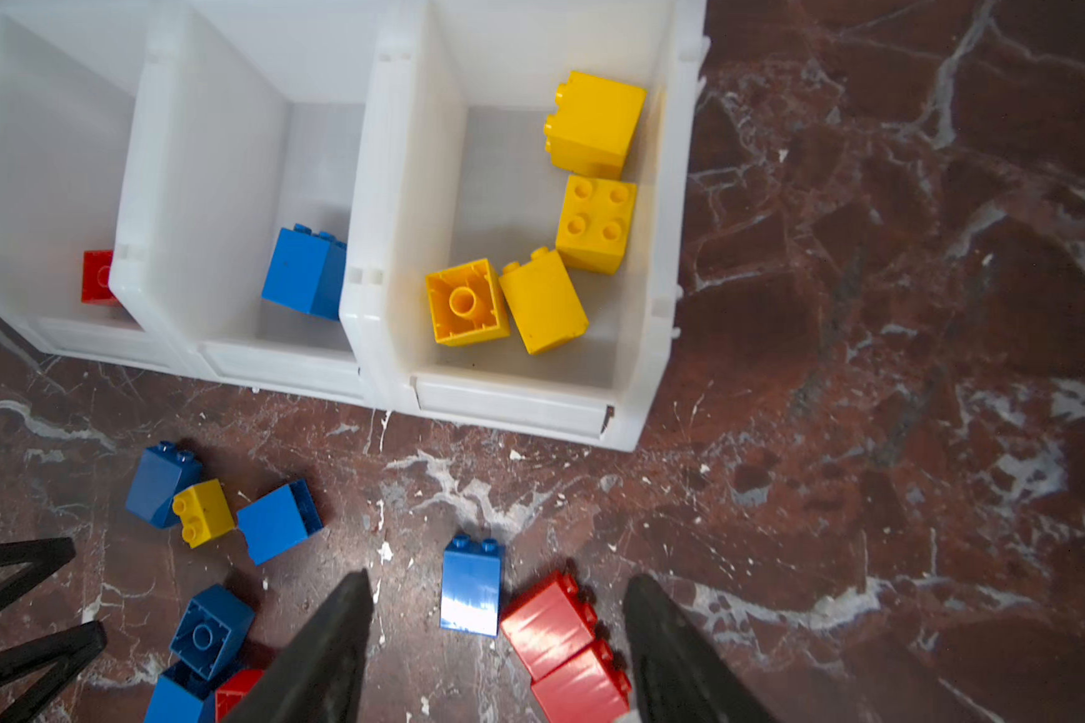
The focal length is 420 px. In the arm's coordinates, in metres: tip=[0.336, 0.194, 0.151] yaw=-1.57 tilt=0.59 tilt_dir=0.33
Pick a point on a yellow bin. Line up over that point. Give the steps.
Yellow bin: pixel (511, 404)
Spot straight below the gripper: (550, 471)
Gap right in the picture ≈ -0.014 m
Gap up in the picture ≈ 0.036 m
Picture right, in the arm's axes = (cos(yaw), sin(yaw)) = (cos(-1.57), sin(-1.57)) = (0.001, -1.000)
Picture up, in the arm's axes = (-sin(yaw), cos(yaw)) = (1.000, 0.001)
Move = gap right · picture right + gap up · picture up = -0.014 · (0.001, -1.000) + 0.036 · (1.000, 0.001) = (0.036, 0.014) m
New position = tip + move = (0.336, 0.194) + (0.036, 0.014) = (0.372, 0.208) m
Distance to move = √(0.036² + 0.014²) = 0.039 m
Lined up before moving (within 0.02 m)? 0.039 ≥ 0.02, so no
